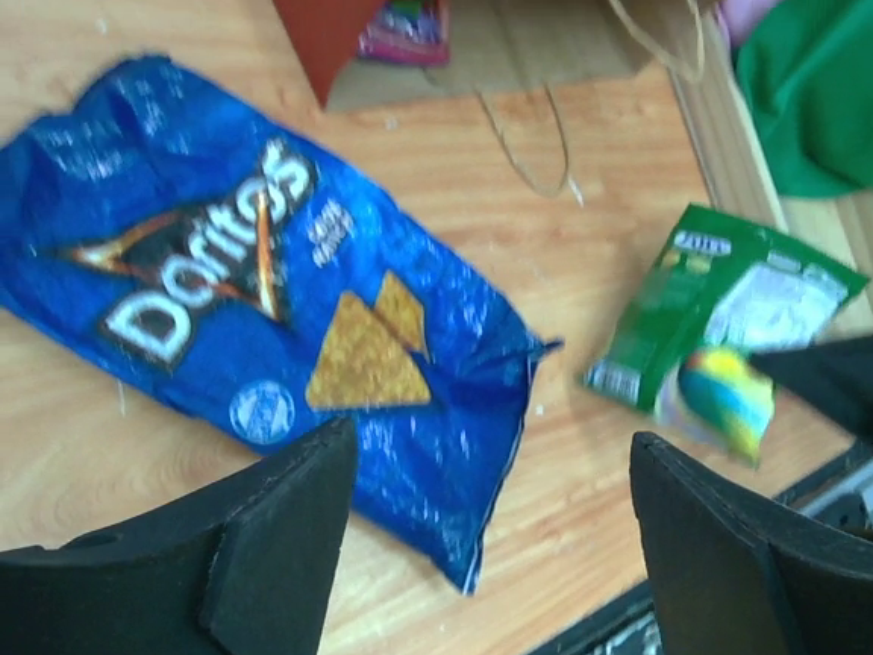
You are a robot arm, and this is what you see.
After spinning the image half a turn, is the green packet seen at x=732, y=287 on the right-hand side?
No
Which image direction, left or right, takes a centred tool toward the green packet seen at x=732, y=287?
Right
